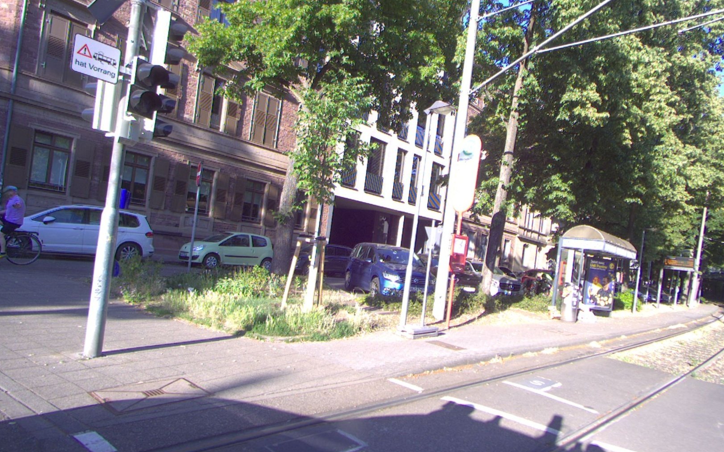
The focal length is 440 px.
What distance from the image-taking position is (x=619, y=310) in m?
20.4

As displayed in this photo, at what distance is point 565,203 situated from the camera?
15461 mm

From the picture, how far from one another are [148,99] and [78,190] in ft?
47.7

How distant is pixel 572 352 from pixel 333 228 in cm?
2663

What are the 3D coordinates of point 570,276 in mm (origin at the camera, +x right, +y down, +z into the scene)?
(6644, 1539, 13561)

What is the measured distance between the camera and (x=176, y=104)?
4946 millimetres

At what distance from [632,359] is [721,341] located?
35.6 ft

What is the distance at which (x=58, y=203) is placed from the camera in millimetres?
13280

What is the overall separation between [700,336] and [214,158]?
21.6 m

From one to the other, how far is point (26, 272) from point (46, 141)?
29.3ft

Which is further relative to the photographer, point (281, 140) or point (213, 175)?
point (281, 140)

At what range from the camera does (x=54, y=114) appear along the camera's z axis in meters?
16.1

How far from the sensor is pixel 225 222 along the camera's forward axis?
2076 centimetres

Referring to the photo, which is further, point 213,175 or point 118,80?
point 213,175

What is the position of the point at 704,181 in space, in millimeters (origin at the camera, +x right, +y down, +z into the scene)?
(14914, -1858, 18414)

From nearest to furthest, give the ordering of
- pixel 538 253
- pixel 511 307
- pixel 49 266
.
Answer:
pixel 49 266
pixel 511 307
pixel 538 253

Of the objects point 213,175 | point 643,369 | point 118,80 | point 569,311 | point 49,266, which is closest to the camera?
point 118,80

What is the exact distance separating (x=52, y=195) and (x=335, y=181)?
523 inches

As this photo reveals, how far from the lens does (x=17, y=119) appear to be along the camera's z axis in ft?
50.7

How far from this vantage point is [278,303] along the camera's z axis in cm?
815

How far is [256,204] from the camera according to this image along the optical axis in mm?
25993

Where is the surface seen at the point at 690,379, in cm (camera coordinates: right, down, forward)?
(573, 258, 723)

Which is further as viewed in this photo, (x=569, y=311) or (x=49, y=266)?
(x=569, y=311)
